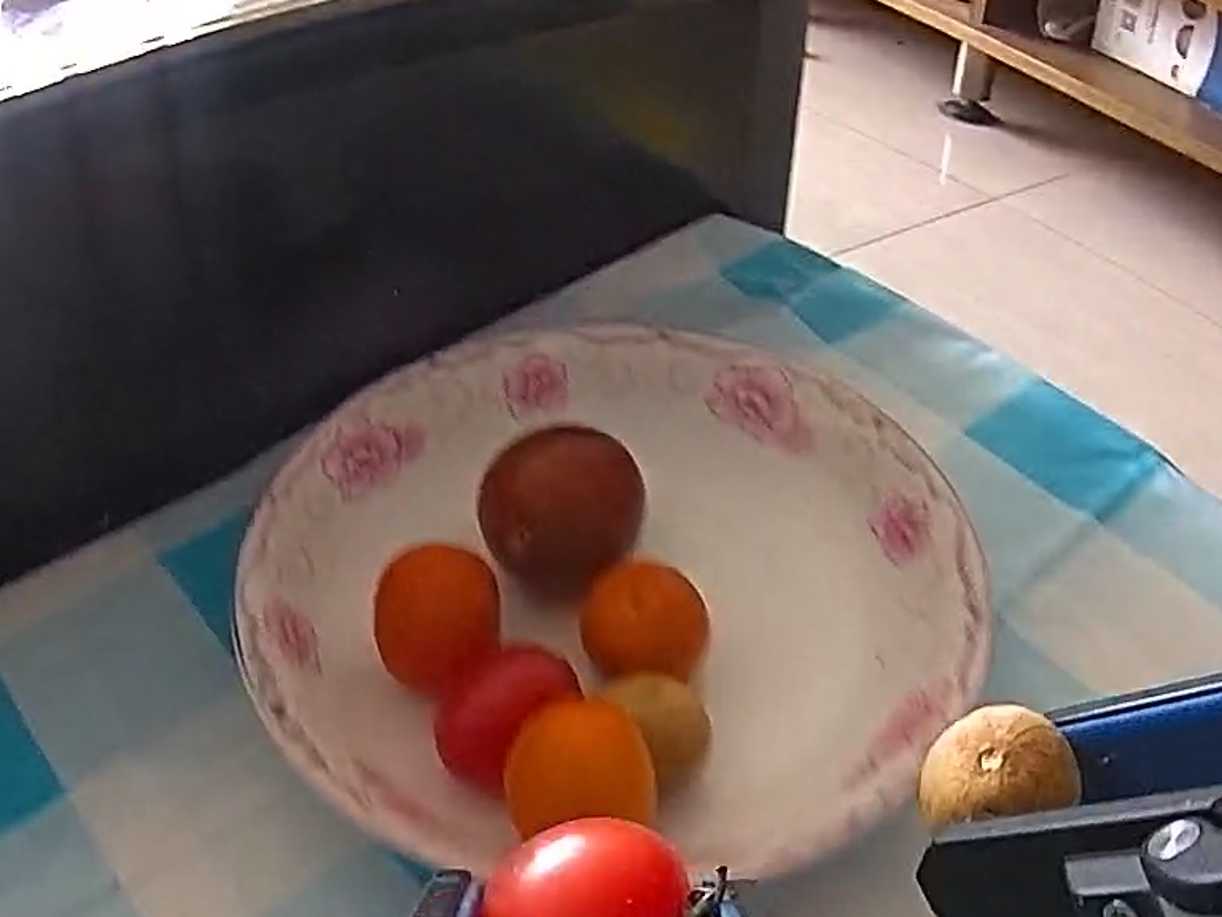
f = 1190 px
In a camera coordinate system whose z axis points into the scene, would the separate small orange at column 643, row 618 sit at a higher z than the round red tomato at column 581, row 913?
yes

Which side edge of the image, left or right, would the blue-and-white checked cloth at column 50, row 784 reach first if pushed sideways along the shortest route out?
left

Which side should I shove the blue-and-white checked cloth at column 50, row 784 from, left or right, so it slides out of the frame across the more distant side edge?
left

